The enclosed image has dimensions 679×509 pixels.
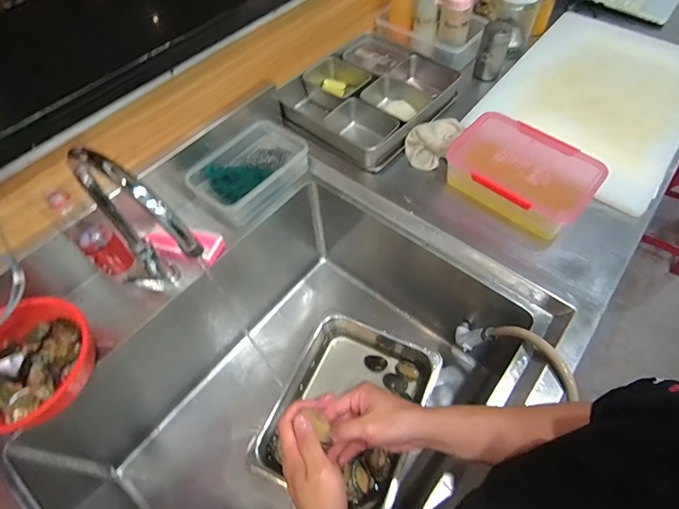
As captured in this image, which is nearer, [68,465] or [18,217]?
[18,217]

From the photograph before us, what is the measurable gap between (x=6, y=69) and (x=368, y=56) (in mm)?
803

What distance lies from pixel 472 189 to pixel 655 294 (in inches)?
51.98

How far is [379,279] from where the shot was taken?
98.3cm

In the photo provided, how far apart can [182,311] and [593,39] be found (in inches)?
46.86

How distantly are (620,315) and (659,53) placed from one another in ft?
3.212

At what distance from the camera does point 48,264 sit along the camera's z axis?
0.780 metres

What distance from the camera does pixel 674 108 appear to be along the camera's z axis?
863 mm

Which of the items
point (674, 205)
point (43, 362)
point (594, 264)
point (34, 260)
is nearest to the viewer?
point (43, 362)

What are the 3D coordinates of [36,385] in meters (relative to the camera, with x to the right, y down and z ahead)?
(-0.441, 0.191, 0.627)

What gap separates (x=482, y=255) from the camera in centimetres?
71.5

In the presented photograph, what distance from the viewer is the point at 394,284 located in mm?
963

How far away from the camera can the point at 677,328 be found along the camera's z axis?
158.1 centimetres

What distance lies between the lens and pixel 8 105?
37.20 inches

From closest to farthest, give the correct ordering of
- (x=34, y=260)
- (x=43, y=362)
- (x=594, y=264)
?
(x=43, y=362) → (x=594, y=264) → (x=34, y=260)

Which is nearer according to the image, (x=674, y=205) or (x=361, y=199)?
(x=361, y=199)

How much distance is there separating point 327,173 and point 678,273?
1.525 m

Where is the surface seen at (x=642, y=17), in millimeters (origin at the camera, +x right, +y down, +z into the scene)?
(855, -669, 1109)

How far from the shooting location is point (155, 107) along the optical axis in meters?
0.719

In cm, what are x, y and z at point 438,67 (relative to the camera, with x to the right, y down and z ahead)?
(23.2, -43.8, 94.4)

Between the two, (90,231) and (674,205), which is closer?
(90,231)

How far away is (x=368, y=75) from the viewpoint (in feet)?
3.093

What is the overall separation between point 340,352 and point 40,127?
0.679m
